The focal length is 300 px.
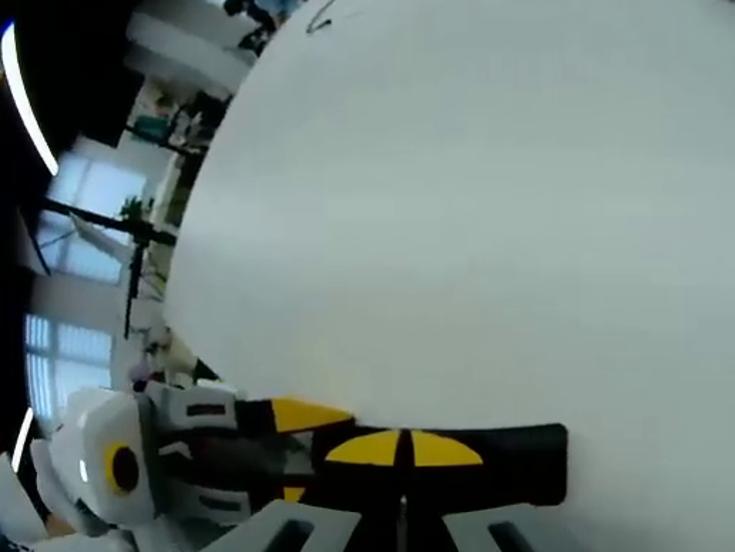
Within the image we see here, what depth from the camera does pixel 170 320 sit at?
0.587 meters

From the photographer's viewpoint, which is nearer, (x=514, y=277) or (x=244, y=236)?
(x=514, y=277)

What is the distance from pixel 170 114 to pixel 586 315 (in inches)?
88.82

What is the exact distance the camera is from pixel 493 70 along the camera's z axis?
16.3 centimetres

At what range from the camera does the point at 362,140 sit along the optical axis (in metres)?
0.236

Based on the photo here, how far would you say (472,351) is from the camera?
13.6 centimetres

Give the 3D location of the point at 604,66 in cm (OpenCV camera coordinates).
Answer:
(14.0, -13.4, 10.7)

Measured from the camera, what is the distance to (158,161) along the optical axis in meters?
2.137

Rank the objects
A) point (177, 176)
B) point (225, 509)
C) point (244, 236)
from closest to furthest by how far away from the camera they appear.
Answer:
1. point (225, 509)
2. point (244, 236)
3. point (177, 176)

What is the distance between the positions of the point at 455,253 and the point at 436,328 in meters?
0.041

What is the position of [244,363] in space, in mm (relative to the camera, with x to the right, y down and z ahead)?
(-129, 87, 284)

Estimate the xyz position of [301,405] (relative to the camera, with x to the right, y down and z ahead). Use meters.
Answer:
(-0.036, 0.067, 0.146)

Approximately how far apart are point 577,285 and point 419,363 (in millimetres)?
90

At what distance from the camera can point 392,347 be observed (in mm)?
169

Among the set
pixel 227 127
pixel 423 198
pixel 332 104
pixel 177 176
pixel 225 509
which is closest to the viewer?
pixel 225 509

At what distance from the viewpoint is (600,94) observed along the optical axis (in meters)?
0.110

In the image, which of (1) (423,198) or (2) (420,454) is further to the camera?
(1) (423,198)

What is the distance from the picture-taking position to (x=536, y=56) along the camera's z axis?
14.2cm

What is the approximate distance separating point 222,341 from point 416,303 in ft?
0.891

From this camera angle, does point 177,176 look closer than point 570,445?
No

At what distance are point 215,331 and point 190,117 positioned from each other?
7.290ft

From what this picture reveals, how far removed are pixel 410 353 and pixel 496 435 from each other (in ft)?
0.214

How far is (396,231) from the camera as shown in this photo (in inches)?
7.32
